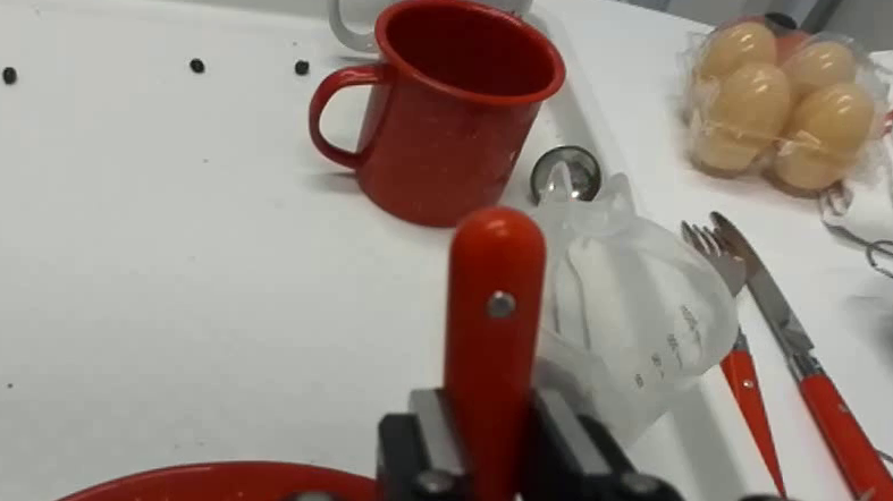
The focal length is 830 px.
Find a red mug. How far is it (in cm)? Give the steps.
Pixel: (449, 118)
Edges: (375, 203), (484, 4)
Apparent span = sqrt((484 - 375)^2 + (203 - 4)^2) = 227 px
Real span: about 11.0 cm
Distance = focal length * real span / apparent span = 830 * 11.0 / 227 = 40.2 cm
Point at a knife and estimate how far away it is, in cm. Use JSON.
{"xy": [841, 424], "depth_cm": 36.5}
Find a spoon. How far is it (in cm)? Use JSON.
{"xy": [496, 299], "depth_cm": 15.1}
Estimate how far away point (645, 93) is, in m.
0.54
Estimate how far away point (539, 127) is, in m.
0.49
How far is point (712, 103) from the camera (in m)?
0.46
